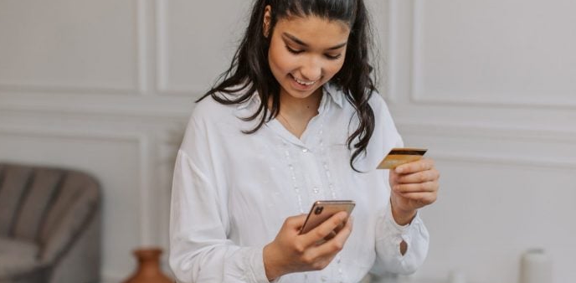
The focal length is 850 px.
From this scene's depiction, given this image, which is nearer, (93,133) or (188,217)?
(188,217)

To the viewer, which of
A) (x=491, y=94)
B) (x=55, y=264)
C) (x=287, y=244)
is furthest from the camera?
(x=55, y=264)

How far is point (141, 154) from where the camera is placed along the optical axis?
3.99m

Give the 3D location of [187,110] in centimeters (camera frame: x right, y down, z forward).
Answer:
(-45, -14, 384)

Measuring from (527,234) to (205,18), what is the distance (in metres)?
1.65

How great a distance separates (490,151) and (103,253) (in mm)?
2015

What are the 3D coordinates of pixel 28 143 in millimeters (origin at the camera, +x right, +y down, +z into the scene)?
(-1309, 11, 4310)

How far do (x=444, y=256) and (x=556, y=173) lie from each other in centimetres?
55

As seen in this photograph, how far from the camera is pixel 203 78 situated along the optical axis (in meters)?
3.80

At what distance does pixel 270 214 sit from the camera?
5.33 feet

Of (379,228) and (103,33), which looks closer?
(379,228)

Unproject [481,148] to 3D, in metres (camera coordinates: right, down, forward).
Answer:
(0.73, 0.03, 3.22)

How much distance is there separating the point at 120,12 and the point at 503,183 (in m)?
1.92

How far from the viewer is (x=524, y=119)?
3126mm

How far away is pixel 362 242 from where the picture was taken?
1671 mm

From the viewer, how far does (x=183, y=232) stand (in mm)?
1581

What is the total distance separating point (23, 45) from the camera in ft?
14.0

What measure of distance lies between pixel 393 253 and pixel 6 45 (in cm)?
319

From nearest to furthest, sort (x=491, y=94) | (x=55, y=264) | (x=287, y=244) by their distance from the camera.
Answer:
(x=287, y=244)
(x=491, y=94)
(x=55, y=264)

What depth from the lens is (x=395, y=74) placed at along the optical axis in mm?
3357

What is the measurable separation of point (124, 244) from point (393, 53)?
168 cm

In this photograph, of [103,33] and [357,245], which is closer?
[357,245]

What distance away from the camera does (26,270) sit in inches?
142
